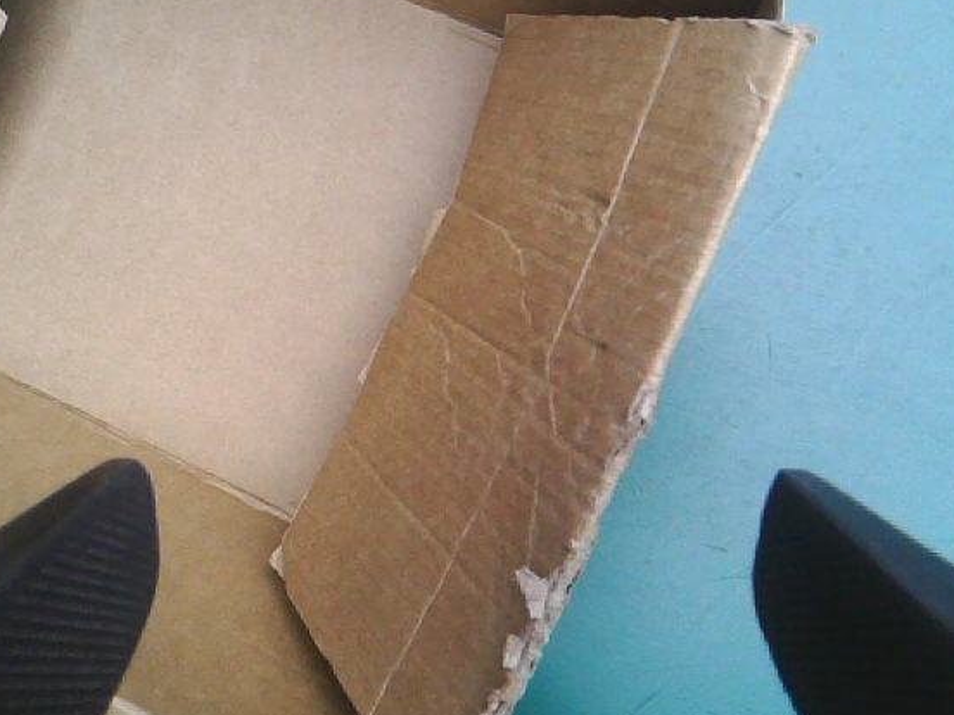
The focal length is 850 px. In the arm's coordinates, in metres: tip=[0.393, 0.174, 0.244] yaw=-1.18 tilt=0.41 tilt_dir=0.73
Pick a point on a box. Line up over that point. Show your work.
Box: pixel (330, 223)
Spot straight below the gripper: (519, 410)
Gap right in the image ≈ -0.065 m
Gap up in the image ≈ 0.061 m
Image right, in the arm's axes = (cos(yaw), sin(yaw)) = (cos(-1.18), sin(-1.18)) = (0.381, -0.925)
Image up, in the arm's axes = (-sin(yaw), cos(yaw)) = (0.925, 0.381)
Move = gap right × image right + gap up × image up = -0.065 × (0.381, -0.925) + 0.061 × (0.925, 0.381) = (0.032, 0.083) m
Target = tip + move = (0.393, 0.174) + (0.032, 0.083) = (0.425, 0.257) m
Length of the move = √(0.032² + 0.083²) = 0.089 m
Already lined up (within 0.02 m)? 0.089 ≥ 0.02, so no
